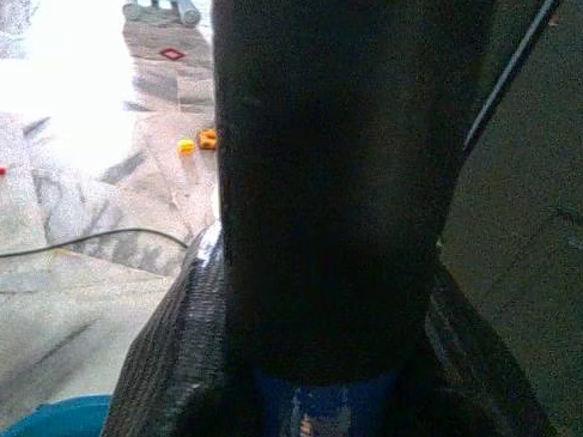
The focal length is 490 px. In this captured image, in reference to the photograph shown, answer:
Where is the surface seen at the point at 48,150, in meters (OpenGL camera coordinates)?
(-0.602, 0.169, -1.162)

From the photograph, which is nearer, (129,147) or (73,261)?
(73,261)

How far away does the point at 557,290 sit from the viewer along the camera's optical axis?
604 millimetres

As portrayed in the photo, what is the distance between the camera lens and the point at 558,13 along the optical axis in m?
0.43

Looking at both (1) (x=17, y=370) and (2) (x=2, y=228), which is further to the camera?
(2) (x=2, y=228)

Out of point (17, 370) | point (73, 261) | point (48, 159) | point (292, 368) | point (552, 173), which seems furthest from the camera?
point (48, 159)

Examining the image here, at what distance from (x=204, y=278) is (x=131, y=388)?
0.056 ft

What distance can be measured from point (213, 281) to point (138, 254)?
99.1 cm

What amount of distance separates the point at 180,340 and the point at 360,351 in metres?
0.02

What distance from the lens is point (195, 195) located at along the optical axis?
3.894 feet

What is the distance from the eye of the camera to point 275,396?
0.209 feet

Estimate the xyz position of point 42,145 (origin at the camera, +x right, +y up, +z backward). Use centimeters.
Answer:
(-62.1, 18.2, -116.8)

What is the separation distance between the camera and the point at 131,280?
954 millimetres

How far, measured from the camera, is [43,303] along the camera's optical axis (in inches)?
34.10

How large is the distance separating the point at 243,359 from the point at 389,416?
0.071ft

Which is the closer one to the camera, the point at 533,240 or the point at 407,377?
the point at 407,377

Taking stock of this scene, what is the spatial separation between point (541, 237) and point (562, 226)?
0.03m

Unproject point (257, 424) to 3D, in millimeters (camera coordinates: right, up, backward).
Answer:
(-5, -27, -66)

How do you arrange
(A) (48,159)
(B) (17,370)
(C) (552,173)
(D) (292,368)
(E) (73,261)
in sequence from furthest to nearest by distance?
(A) (48,159) > (E) (73,261) > (B) (17,370) > (C) (552,173) > (D) (292,368)

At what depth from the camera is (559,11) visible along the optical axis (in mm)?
425

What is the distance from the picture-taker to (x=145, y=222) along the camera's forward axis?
1076mm

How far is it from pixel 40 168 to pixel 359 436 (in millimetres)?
1215

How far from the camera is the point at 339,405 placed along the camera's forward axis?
6.3cm
